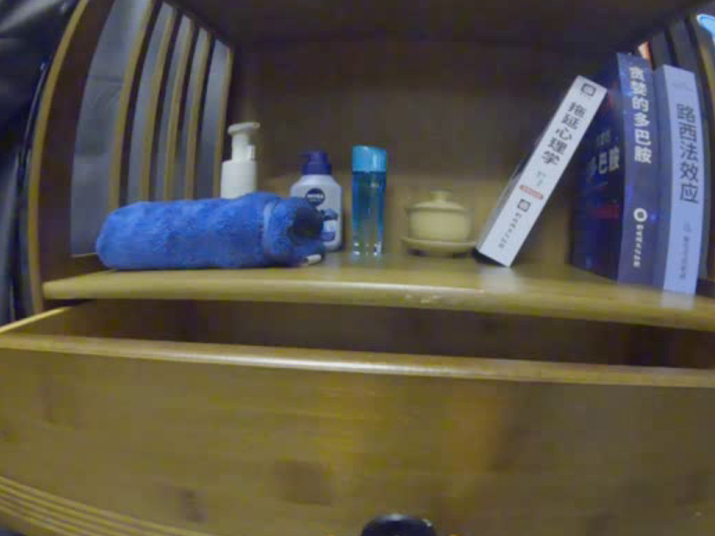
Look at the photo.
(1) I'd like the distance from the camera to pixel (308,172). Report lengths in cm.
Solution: 54.2 centimetres
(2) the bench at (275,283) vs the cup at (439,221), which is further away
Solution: the cup
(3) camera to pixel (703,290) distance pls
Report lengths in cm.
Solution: 32.2 centimetres
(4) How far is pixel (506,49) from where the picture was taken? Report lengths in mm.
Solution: 564 millimetres
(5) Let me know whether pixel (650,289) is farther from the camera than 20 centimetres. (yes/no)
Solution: yes
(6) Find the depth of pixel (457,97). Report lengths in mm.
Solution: 580 millimetres
